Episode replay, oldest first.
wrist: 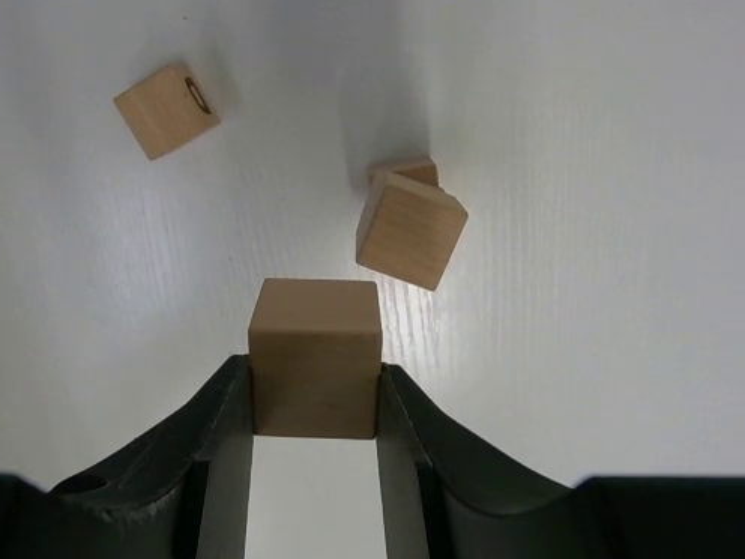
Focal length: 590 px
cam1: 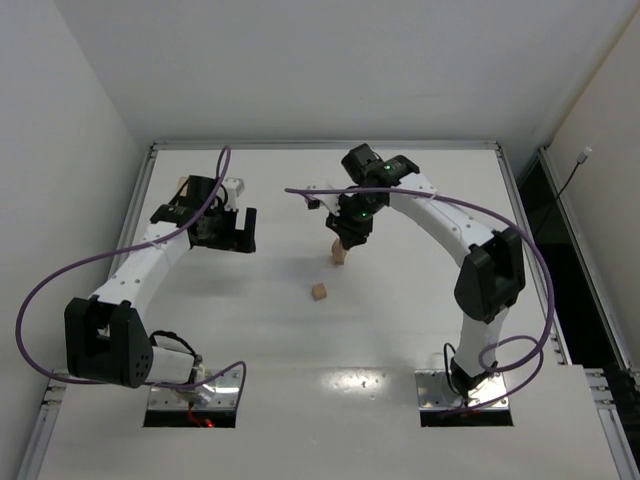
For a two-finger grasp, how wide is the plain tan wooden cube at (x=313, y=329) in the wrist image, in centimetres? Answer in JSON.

{"answer_cm": 3.0}

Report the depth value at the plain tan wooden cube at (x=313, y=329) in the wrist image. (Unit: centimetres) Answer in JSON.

{"answer_cm": 13.0}

